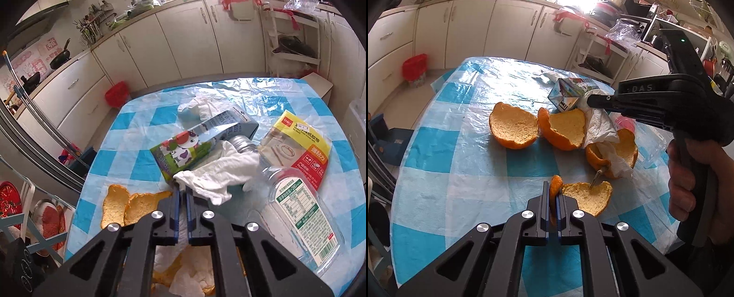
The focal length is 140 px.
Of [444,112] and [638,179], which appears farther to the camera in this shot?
[638,179]

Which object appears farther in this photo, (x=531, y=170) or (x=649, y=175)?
(x=649, y=175)

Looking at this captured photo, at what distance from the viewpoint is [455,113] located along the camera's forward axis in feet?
0.498

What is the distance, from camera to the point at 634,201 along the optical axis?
0.513 ft

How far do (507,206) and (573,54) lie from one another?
1.274 meters

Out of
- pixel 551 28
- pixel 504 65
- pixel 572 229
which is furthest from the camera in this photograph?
pixel 551 28

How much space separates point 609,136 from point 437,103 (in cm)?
23.0

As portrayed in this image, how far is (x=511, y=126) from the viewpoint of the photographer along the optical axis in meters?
0.151

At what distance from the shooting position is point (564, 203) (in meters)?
0.092

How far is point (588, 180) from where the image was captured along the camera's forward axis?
0.156 m

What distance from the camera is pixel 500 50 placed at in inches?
36.12

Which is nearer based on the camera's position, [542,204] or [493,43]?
[542,204]

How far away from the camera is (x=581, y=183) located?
0.424 ft

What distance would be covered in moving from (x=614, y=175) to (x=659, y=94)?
0.098m

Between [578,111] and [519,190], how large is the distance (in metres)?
0.130

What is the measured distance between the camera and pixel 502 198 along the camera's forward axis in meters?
0.111

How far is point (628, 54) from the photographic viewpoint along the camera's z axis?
86.1 cm

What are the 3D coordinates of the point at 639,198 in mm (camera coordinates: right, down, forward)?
(121, 68, 162)

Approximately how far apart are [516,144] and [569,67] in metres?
1.228

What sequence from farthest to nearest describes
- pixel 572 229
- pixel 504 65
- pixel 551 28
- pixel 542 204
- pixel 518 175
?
1. pixel 551 28
2. pixel 504 65
3. pixel 518 175
4. pixel 542 204
5. pixel 572 229

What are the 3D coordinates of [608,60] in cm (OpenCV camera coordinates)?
(53.3, -82.3, 108.8)

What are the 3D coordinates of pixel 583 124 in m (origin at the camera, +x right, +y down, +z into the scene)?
(0.043, -0.032, 0.187)

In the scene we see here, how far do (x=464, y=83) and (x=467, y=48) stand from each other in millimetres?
1076
